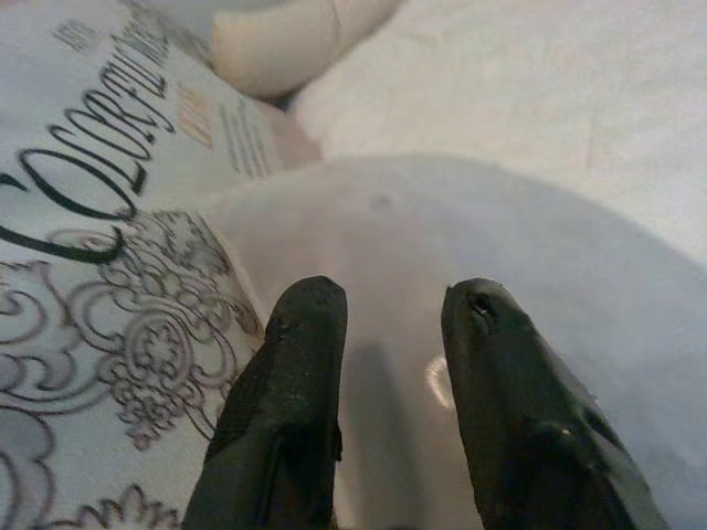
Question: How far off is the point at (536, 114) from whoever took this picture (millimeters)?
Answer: Maybe 481 mm.

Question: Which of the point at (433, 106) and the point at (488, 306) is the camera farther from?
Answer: The point at (433, 106) is farther.

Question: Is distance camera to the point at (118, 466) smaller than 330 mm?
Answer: yes

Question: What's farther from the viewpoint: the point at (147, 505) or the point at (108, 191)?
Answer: That would be the point at (108, 191).

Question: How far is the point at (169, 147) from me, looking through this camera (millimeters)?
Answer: The camera is 358 mm from the point at (169, 147).

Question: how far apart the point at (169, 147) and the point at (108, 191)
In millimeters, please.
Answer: About 121 mm apart.

